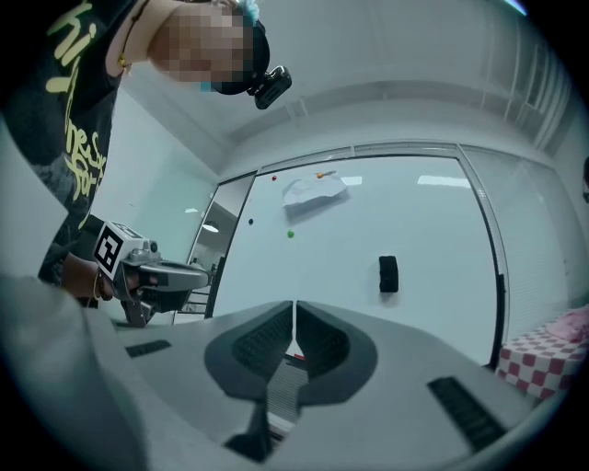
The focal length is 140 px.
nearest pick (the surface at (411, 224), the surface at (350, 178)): the surface at (411, 224)
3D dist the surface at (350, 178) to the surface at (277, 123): 2004 millimeters
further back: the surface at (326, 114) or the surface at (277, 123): the surface at (277, 123)
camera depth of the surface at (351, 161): 588 millimeters
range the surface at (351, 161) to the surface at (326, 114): 1458 millimeters
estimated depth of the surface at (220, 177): 1793 millimeters
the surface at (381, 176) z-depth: 508 millimeters
